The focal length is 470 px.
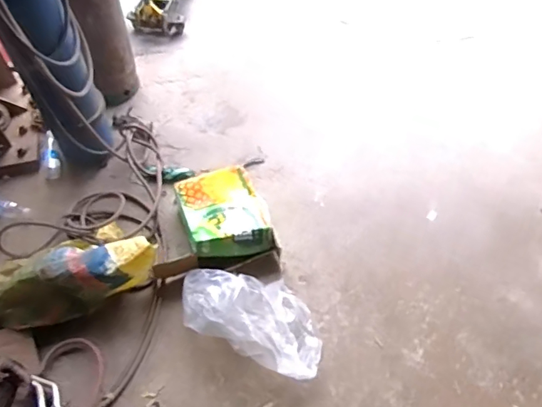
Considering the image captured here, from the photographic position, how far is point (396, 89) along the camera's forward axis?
2239 mm

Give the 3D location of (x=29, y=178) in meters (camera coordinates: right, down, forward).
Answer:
(-0.912, -0.093, 1.768)

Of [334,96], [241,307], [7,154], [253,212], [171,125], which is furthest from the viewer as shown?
[334,96]

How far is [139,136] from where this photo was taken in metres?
1.819

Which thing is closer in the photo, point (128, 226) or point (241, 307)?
point (241, 307)

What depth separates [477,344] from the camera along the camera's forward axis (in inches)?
58.08

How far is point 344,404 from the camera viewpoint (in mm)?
1374

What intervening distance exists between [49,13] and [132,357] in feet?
3.410

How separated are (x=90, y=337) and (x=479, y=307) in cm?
126.7

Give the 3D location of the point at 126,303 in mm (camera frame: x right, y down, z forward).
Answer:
(-482, 334, 1564)

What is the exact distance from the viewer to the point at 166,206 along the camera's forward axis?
5.624 ft

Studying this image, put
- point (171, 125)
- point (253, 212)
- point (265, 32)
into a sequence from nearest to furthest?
point (253, 212) < point (171, 125) < point (265, 32)

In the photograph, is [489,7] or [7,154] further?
[489,7]

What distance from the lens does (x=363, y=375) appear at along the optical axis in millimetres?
1420

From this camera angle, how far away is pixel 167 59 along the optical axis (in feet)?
7.129

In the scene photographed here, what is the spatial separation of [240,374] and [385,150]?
1022mm

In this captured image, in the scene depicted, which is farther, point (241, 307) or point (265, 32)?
point (265, 32)

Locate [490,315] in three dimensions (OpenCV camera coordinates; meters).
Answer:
(0.715, 0.364, 1.524)

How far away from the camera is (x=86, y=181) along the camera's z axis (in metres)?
1.786

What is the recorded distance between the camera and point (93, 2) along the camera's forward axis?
64.43 inches

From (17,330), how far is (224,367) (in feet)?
2.064

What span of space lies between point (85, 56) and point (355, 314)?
1.232 m

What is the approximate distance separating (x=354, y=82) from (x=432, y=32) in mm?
624
